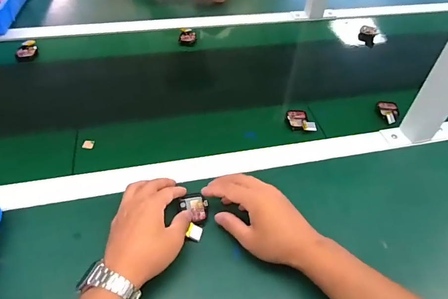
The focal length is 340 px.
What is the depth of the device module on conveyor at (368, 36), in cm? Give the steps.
Edges: (373, 26), (366, 46)
Actual size: about 5.3 cm
Size in the image = sqrt((373 - 366)^2 + (46 - 26)^2) = 21 px
Depth = focal length * actual size / size in the image = 340 * 5.3 / 21 = 85.8 cm
